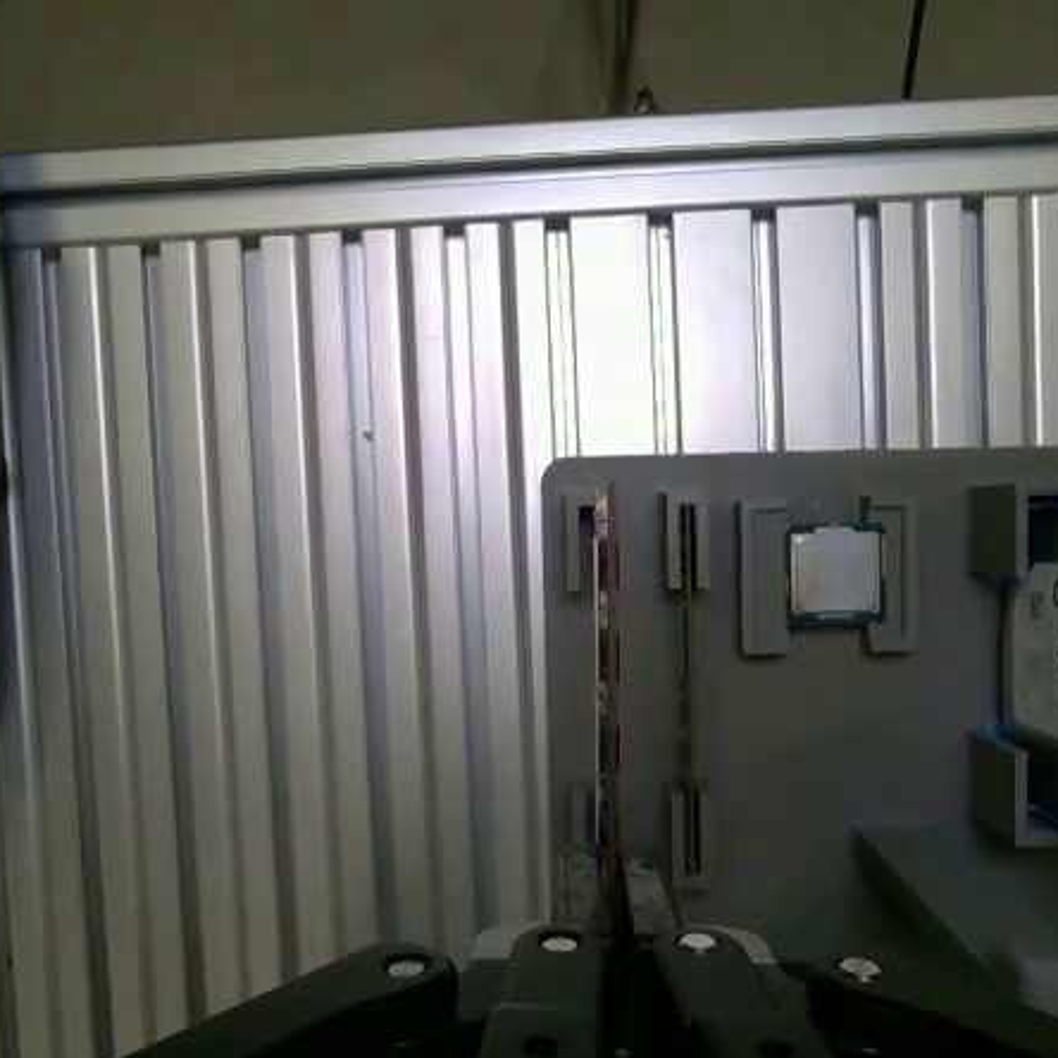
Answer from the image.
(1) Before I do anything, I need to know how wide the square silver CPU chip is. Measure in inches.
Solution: 1.3 in
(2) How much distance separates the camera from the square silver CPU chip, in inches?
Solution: 13.4 in
